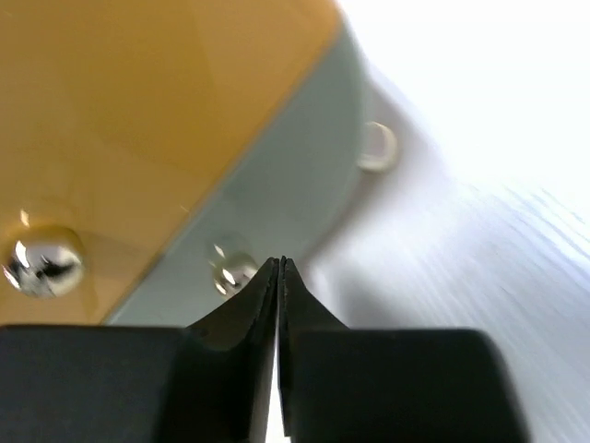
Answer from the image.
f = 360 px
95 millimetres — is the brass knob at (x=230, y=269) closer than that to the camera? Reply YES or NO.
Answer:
NO.
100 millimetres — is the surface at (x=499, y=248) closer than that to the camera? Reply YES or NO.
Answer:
NO.
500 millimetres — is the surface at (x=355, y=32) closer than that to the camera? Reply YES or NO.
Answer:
YES.
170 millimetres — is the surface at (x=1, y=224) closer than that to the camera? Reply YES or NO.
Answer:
YES.
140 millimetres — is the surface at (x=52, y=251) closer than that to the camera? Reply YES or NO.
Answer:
YES.
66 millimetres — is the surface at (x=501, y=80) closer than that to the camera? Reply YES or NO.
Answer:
NO.
